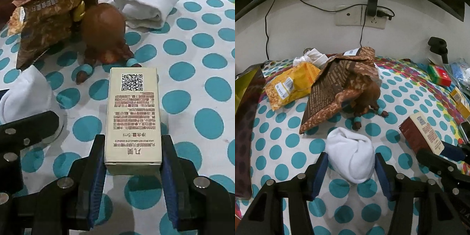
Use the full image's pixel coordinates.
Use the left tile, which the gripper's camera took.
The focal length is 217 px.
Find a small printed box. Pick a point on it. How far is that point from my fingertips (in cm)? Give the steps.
Where the fingertips would meet: at (133, 146), depth ≈ 12.9 cm
Small printed box: at (133, 118), depth ≈ 11.4 cm
Forward = object depth - fingertip depth = 11.4 - 12.9 = -1.5 cm
Right of the fingertips ≈ -0.1 cm
Down from the fingertips ≈ -2.0 cm
Distance = √(forward² + right² + down²) = √((-1.5)² + (-0.1)² + (-2.0)²) = 2.5 cm
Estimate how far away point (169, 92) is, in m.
0.181
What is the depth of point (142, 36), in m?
0.237
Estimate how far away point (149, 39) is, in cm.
23.1
